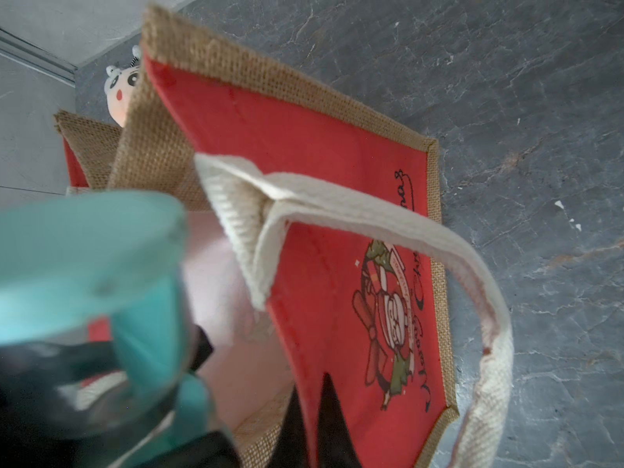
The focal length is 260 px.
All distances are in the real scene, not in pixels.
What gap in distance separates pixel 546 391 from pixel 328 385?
297mm

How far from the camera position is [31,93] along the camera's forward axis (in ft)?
2.040

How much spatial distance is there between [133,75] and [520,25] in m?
0.501

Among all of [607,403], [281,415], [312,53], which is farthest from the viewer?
[312,53]

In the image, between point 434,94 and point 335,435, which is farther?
point 434,94

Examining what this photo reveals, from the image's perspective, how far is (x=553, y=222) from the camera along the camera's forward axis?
0.810 ft

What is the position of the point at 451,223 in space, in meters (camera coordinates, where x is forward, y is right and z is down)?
(0.286, 0.155, -0.011)

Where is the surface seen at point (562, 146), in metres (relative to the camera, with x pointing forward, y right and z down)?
(0.245, 0.242, -0.078)

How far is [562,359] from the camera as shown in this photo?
24.2 cm

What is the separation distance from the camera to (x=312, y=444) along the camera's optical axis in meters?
0.070

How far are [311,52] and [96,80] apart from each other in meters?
0.547

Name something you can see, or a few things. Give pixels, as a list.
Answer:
- white handle (362, 218)
- teal hourglass (59, 259)
- red printed panel (302, 171)

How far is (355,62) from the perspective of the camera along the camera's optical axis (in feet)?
1.102

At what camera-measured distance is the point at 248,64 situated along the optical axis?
0.274 feet

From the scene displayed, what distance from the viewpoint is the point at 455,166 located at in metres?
0.284

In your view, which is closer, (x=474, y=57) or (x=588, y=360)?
(x=588, y=360)

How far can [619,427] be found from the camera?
0.736ft

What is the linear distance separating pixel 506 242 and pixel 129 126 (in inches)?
12.43
